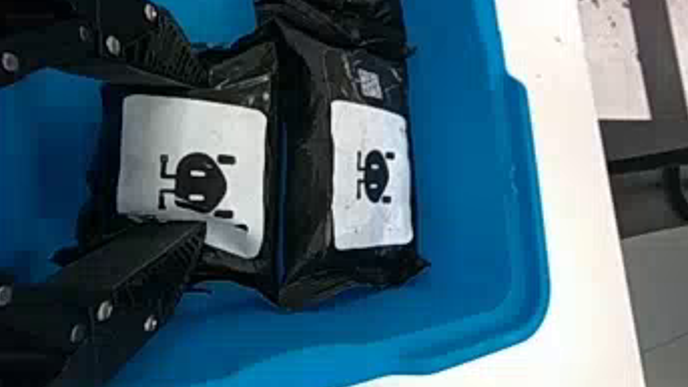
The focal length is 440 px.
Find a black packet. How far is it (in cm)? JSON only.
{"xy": [350, 205], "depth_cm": 19.7}
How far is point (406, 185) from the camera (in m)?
0.226
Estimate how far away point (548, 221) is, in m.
0.299
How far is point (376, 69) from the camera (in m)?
0.219
